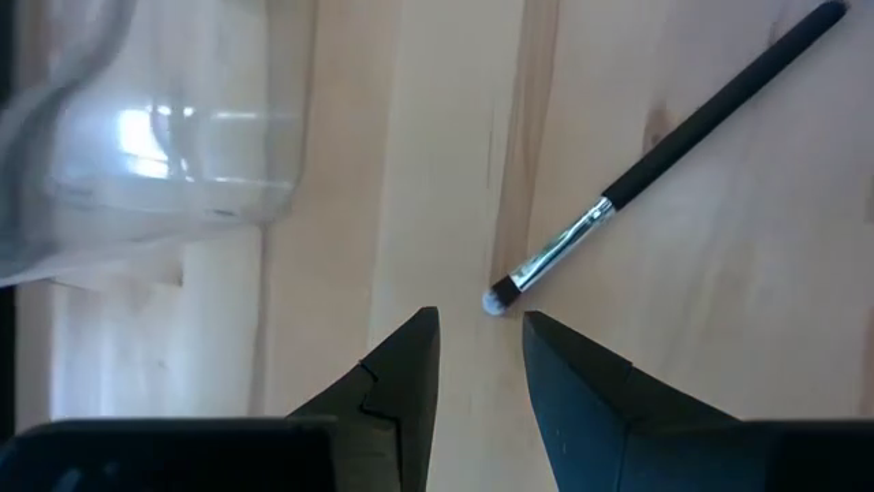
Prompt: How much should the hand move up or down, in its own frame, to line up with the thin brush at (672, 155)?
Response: 3.6 cm up

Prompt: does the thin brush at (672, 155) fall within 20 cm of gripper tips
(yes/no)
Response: yes

